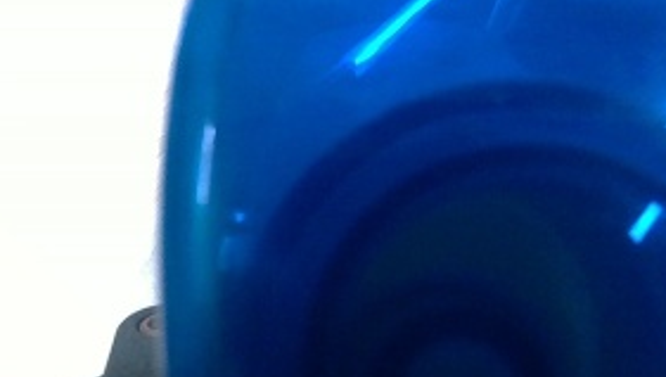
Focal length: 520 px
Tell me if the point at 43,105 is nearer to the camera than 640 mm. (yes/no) Yes.
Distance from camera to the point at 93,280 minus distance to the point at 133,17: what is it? -48 mm.
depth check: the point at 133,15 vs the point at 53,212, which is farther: The point at 133,15.
